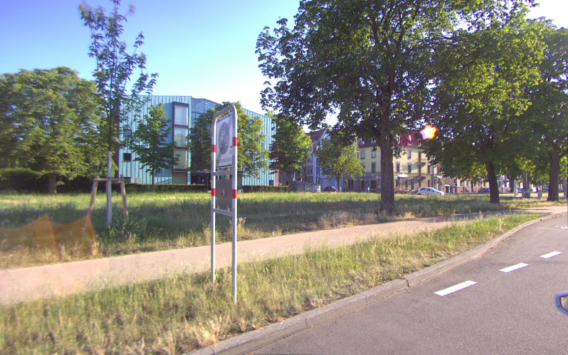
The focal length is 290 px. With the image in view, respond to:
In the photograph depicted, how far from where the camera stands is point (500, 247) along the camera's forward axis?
22.1 feet

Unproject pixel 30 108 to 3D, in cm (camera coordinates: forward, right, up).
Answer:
(2151, -1884, 508)

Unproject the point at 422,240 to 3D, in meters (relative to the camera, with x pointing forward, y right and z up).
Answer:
(6.59, 3.08, -1.33)

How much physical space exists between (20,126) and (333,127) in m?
23.7

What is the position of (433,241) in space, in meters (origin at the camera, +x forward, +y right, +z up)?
(6.78, 3.44, -1.38)

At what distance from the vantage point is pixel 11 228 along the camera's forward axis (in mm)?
7442

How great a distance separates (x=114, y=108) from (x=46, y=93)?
68.3ft

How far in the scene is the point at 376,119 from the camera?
12314 millimetres

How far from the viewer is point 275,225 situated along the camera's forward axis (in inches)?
333

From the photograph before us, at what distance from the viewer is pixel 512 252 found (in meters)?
6.26

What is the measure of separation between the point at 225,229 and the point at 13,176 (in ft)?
109

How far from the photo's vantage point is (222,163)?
11.4ft

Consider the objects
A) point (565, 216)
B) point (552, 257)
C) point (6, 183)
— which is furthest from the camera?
point (6, 183)

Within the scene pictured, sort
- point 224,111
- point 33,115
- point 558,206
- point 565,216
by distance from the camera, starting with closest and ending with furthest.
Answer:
1. point 224,111
2. point 565,216
3. point 558,206
4. point 33,115

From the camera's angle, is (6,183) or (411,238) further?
(6,183)

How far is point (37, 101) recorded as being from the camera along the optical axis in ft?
83.6

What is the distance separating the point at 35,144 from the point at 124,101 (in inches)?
968

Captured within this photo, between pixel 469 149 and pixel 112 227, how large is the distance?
22182mm

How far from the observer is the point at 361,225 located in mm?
9213

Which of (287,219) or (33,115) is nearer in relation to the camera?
(287,219)

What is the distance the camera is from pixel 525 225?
10.2 m

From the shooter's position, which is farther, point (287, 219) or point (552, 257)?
point (287, 219)

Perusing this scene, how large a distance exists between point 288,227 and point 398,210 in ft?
19.1
